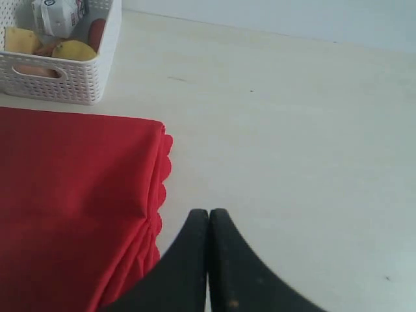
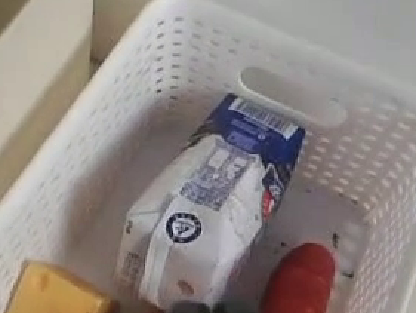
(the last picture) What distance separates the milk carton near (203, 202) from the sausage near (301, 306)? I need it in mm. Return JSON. {"estimate_mm": 66}
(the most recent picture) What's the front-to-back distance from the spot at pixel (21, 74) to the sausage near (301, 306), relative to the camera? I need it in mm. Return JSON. {"estimate_mm": 50}
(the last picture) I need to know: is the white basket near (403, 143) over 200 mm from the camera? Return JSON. {"estimate": true}
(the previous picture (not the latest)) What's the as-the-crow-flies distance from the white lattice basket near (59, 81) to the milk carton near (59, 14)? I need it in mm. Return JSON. {"estimate_mm": 110}
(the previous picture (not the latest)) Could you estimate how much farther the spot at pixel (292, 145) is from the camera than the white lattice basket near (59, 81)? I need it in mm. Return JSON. {"estimate_mm": 67}
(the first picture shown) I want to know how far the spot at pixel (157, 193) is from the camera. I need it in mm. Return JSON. {"estimate_mm": 374}
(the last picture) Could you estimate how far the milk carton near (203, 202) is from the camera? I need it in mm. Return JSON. {"estimate_mm": 292}
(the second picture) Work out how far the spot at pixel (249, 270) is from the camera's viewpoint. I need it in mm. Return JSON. {"estimate_mm": 348}
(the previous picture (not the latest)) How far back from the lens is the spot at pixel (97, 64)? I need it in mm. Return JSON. {"estimate_mm": 394}
